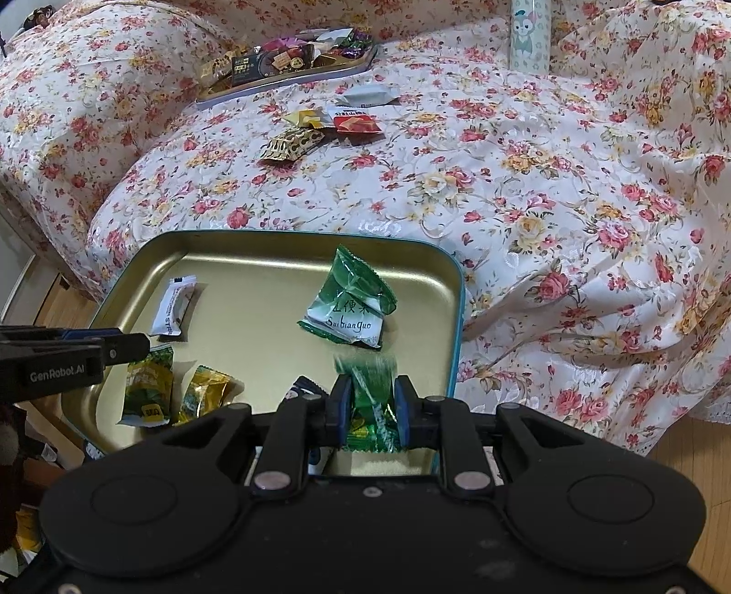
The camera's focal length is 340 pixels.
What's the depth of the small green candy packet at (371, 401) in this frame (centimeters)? 12.3 cm
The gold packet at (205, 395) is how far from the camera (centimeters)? 20.4 cm
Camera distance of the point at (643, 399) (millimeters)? 229 mm
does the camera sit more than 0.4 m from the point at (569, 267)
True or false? false
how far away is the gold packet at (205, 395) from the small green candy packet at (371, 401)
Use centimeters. 14.1 cm
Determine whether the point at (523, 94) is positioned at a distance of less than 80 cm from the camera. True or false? true
